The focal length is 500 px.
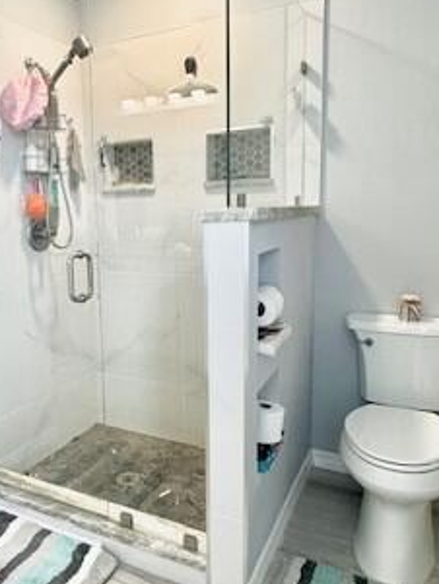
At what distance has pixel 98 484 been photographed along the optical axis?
2231 mm

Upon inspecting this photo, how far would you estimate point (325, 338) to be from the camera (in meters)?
2.42

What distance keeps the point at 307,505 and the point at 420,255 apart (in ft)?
3.84

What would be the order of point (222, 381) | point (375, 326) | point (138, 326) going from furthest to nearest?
point (138, 326) > point (375, 326) > point (222, 381)

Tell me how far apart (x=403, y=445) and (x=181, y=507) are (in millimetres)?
900

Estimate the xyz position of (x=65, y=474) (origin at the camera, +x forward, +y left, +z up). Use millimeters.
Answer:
(2327, 762, -883)

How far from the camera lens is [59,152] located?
95.5 inches

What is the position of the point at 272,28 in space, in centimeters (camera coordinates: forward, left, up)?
(215, -20, 112)

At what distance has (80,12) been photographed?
255 cm

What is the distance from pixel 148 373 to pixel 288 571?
1.21 metres

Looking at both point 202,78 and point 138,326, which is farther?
point 138,326

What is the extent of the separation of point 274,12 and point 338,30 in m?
0.28

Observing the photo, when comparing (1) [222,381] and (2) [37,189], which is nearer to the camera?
(1) [222,381]

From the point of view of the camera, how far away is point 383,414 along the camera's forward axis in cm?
207

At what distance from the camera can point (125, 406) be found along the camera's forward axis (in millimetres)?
2776

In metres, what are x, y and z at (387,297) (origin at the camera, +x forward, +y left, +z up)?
(2.30, -0.70, -0.02)

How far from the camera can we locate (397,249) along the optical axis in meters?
2.26

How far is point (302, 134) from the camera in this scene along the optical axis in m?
2.28

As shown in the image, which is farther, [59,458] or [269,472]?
[59,458]

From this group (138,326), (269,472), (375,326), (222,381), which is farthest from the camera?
(138,326)

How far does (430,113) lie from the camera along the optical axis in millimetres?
2141

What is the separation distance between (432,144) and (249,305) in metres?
1.18

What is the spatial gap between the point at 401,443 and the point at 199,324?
3.20 feet
